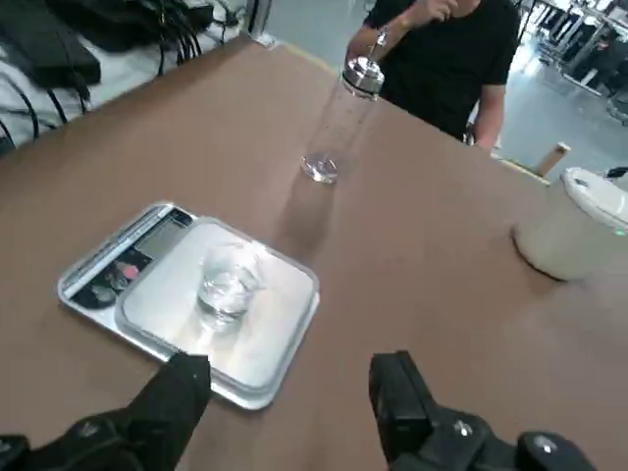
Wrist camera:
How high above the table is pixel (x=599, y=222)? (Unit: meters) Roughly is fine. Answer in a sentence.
Its height is 0.13 m.

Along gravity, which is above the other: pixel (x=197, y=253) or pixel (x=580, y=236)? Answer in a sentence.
Pixel (x=580, y=236) is higher.

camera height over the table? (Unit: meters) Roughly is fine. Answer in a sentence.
It's 0.33 m up.

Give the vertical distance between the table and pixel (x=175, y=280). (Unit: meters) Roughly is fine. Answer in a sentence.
It's 0.03 m up.

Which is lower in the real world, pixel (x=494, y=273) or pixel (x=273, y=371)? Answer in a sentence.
It's pixel (x=494, y=273).

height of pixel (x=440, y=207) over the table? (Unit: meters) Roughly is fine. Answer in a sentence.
It's 0.00 m up.

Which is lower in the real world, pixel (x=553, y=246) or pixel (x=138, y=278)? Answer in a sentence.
It's pixel (x=138, y=278).

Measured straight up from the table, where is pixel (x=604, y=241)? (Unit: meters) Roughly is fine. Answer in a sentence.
It's 0.10 m up.

